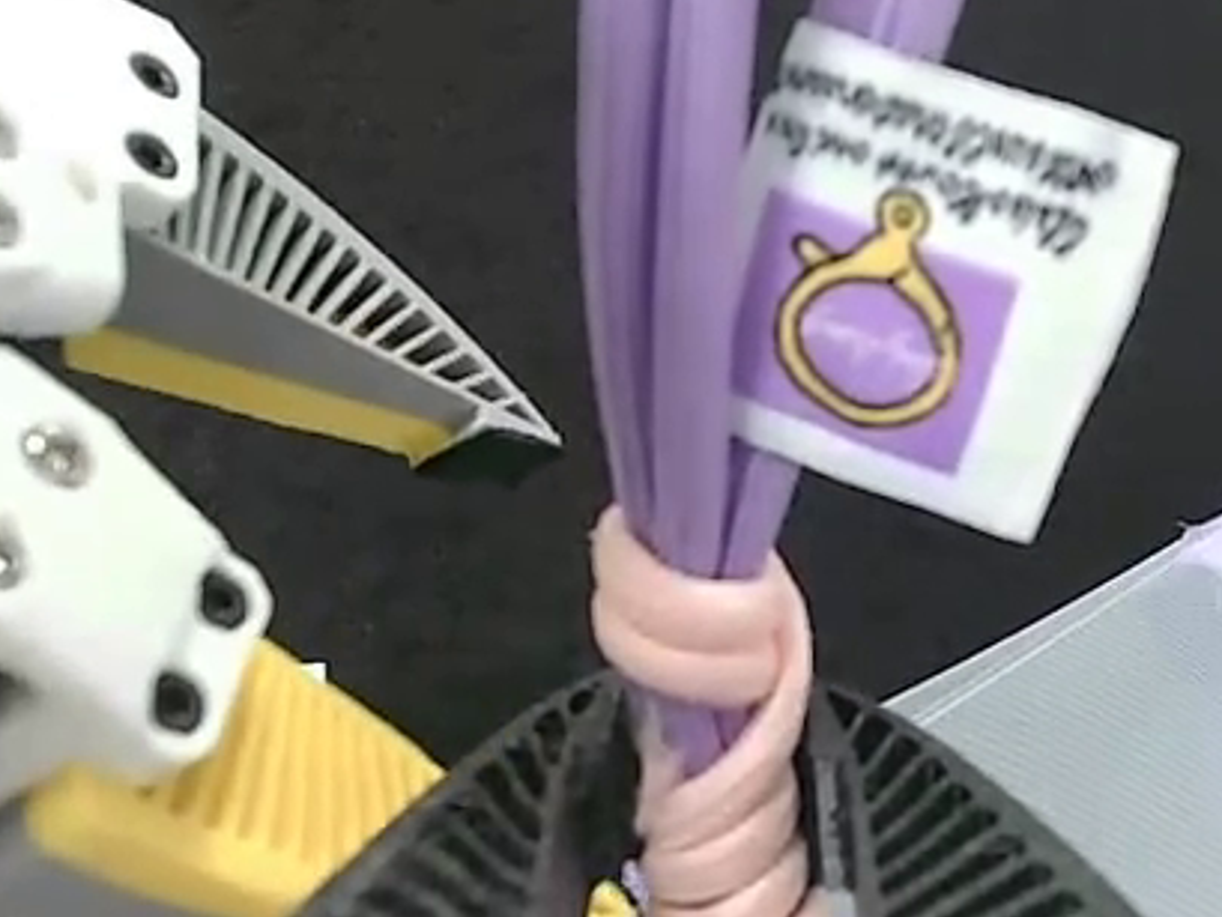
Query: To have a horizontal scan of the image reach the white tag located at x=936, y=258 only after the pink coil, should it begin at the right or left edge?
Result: Left.
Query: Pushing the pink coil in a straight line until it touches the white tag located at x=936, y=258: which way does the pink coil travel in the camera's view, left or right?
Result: Right.
